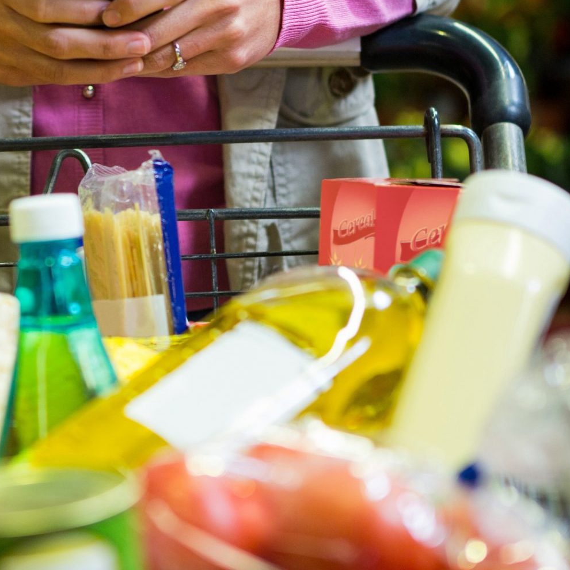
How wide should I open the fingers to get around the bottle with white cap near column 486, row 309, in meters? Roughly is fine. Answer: 0.05
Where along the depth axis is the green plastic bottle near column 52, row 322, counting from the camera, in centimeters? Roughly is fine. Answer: 106
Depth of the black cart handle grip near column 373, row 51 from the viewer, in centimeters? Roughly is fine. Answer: 141
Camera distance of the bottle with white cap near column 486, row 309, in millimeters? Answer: 950
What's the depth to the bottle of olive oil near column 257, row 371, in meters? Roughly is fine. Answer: 0.98
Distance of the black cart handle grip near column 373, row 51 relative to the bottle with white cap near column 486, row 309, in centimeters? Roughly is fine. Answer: 48
